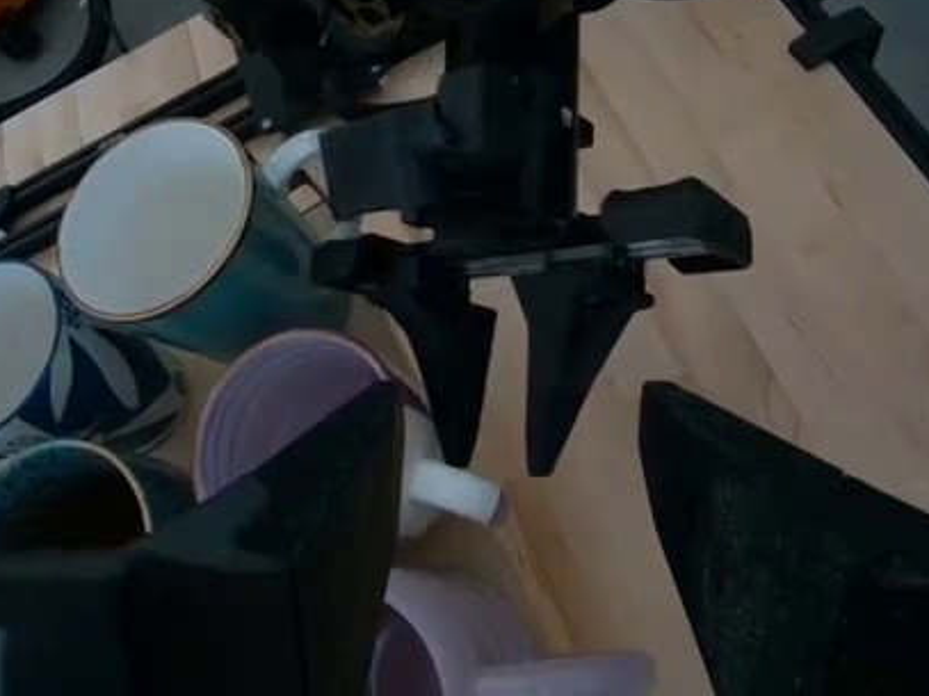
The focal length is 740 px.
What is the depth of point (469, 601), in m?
0.27
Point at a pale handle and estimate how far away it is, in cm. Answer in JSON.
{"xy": [450, 489], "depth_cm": 27.7}
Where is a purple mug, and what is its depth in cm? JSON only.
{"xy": [455, 649], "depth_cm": 22.9}
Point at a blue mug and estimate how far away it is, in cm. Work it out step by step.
Location: (186, 240)
Opposite edges: (59, 267), (301, 220)
Span in pixels = √((301 − 59)² + (267 − 220)²) = 247 px
True span ≈ 10.3 cm
Distance from the camera = focal length × true span / span in pixels = 740 × 10.3 / 247 = 30.9 cm
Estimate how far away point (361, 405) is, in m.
0.10
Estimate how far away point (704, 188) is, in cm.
23.1
